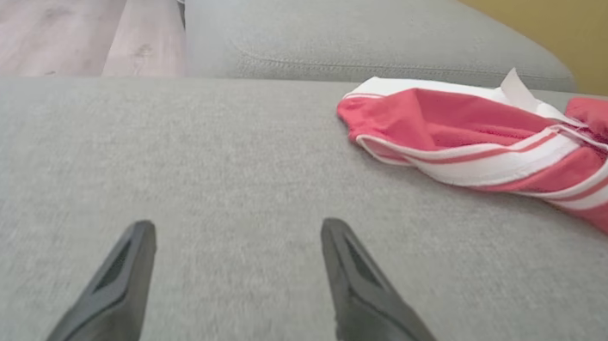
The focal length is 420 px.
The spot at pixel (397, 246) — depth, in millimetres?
196

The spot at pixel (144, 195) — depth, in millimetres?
195

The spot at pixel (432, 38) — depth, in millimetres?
647

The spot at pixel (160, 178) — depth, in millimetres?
209

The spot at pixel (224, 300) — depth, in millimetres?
153

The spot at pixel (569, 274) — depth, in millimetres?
202

